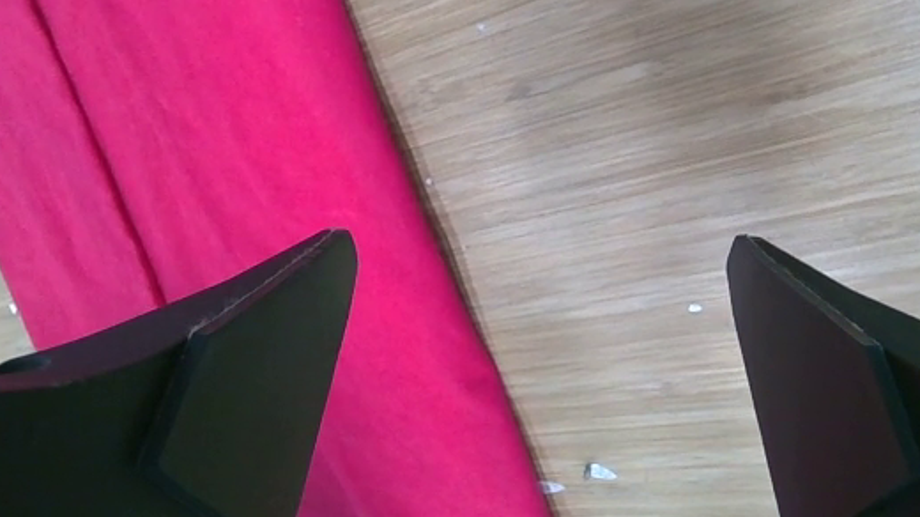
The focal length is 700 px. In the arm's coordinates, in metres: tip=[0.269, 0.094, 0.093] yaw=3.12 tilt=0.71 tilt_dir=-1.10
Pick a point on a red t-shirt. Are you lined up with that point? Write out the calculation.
Red t-shirt: at (122, 96)
Where the gripper would land if lowered straight down: (634, 162)
Offset right in the picture ≈ -0.216 m
Offset up in the picture ≈ 0.008 m
Picture right, in the arm's axes = (cos(yaw), sin(yaw)) = (cos(3.12), sin(3.12)) = (-1.000, 0.022)
Picture up, in the arm's axes = (-sin(yaw), cos(yaw)) = (-0.022, -1.000)
Move = offset right × picture right + offset up × picture up = -0.216 × (-1.000, 0.022) + 0.008 × (-0.022, -1.000) = (0.216, -0.013) m
Target = tip + move = (0.269, 0.094) + (0.216, -0.013) = (0.485, 0.081) m
Distance to move = √(0.216² + (-0.013)²) = 0.216 m
Lined up (within 0.02 m)? 0.216 ≥ 0.02, so no
